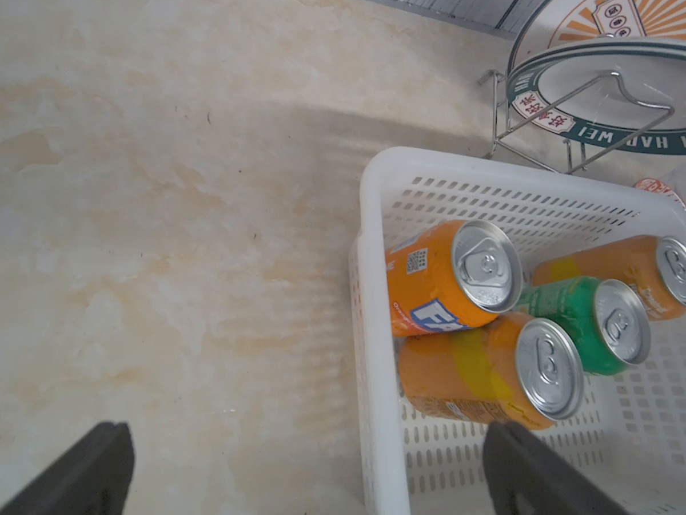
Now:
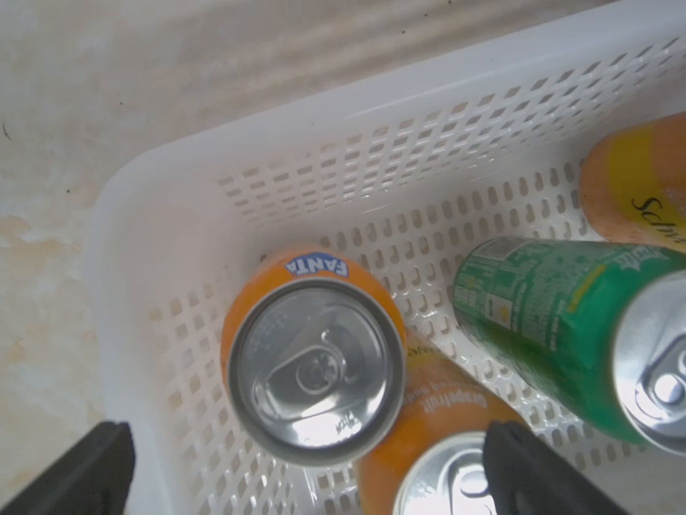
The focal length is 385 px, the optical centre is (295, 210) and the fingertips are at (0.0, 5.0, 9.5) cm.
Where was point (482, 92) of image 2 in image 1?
[527, 190]
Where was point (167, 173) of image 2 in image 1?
[403, 159]
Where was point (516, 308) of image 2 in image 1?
[532, 304]
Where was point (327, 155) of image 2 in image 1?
[458, 192]
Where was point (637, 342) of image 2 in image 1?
[600, 307]
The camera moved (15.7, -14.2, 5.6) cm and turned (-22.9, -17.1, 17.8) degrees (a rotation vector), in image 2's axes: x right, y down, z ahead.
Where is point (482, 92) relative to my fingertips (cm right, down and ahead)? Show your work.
In image 1: (527, 190)
Lens distortion: small
Corrected for the turn = (527, 190) rotated by (22.9, 17.1, -17.8) degrees = (736, -148)
Disparity in x = 736 − 482 = 254 px
Pixels from centre = 736 − 295 = 441 px
Depth = (focal length × move right − pixels from centre × move ahead) / disparity = (385 × 15.7 − 441 × 5.6) / 254 = (6044.5 − 2469.6) / 254 = 3574.9 / 254 = 14.1 cm
Right of the camera ≈ 6.9 cm
Down from the camera ≈ -4.1 cm
From the fingertips = (right, down, depth) − fingertips = (6.9, -4.1, 14.1) − (0.0, 5.0, 9.5) = (6.9, -9.1, 4.6) cm
Between the fingers? no
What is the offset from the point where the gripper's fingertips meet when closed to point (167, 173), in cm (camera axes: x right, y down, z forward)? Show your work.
In image 1: (403, 159)
Lens distortion: small
Corrected for the turn = (403, 159) rotated by (22.9, 17.1, -17.8) degrees = (519, -105)
Disparity in x = 519 − 167 = 352 px
Pixels from centre = 519 − 295 = 224 px
Depth = (focal length × move right − pixels from centre × move ahead) / disparity = (385 × 15.7 − 224 × 5.6) / 352 = (6044.5 − 1254.4) / 352 = 4790.1 / 352 = 13.6 cm
Right of the camera = (x − centre x) × depth / focal length = (167 − 295) × 13.6 / 385 = -4.5 cm
Down from the camera = (y − centre y) × depth / focal length = (173 − 210) × 13.6 / 385 = -1.3 cm
From the fingertips = (right, down, depth) − fingertips = (-4.5, -1.3, 13.6) − (0.0, 5.0, 9.5) = (-4.5, -6.3, 4.1) cm
Between the fingers? no
